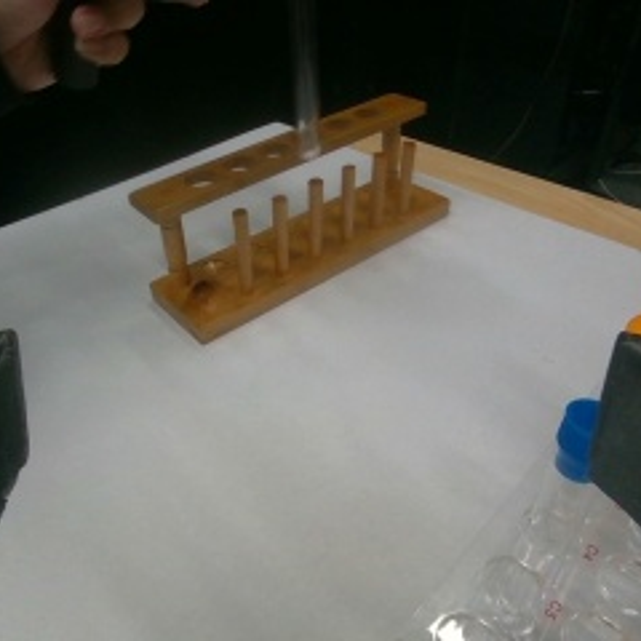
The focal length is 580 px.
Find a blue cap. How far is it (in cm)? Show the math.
Position in the image: (572, 436)
Endpoints: (569, 480), (581, 398)
Apparent size = √((581 − 569)² + (480 − 398)²) = 83 px
Actual size ≈ 2.3 cm
Distance from the camera = focal length × actual size / apparent size = 580 × 2.3 / 83 = 16.1 cm
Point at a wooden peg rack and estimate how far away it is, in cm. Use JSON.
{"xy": [217, 289], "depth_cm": 39.3}
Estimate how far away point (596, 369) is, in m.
0.327
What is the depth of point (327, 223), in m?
0.442
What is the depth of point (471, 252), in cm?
42.9
